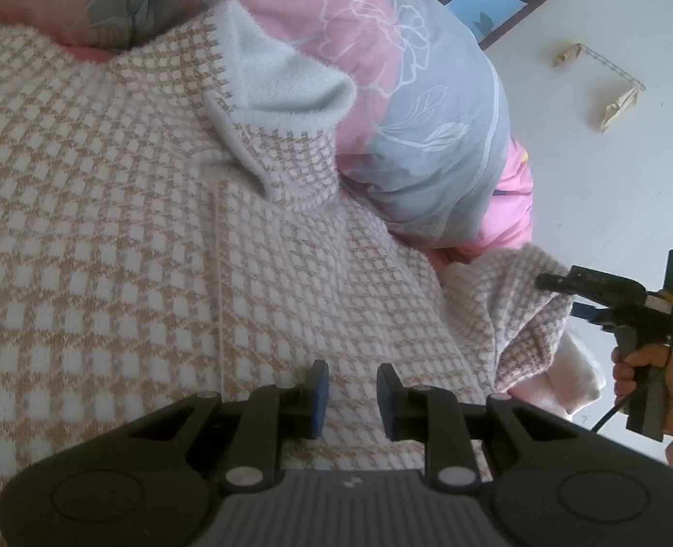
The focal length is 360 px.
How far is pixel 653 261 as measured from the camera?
101.5 centimetres

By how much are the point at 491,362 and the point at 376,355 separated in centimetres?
18.2

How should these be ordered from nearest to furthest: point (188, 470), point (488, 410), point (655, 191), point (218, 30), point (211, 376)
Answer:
point (188, 470) < point (488, 410) < point (211, 376) < point (218, 30) < point (655, 191)

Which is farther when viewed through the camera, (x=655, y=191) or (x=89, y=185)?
(x=655, y=191)

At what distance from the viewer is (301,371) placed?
0.155 m

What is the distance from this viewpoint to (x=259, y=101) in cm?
25.5

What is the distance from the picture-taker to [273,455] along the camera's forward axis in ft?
0.223

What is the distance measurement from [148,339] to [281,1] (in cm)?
24.9

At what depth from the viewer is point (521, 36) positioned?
1504mm

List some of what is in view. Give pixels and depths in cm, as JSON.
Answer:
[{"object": "white wall", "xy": [638, 175], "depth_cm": 108.1}, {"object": "grey-and-pink flowered quilt", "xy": [421, 117], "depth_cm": 32.4}, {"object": "tan-and-white checked sweater", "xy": [131, 228], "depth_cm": 13.5}]

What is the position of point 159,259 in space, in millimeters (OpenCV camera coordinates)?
(-73, -6, 136)

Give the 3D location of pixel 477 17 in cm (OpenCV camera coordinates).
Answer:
(88.3, -166.4, 178.4)

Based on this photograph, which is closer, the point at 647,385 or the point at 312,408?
the point at 312,408

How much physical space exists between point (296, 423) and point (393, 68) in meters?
0.288

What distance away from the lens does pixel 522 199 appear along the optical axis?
1.916ft

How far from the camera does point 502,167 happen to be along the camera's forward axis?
0.431 meters

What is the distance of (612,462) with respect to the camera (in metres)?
0.052

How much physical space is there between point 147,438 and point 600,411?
1552 millimetres
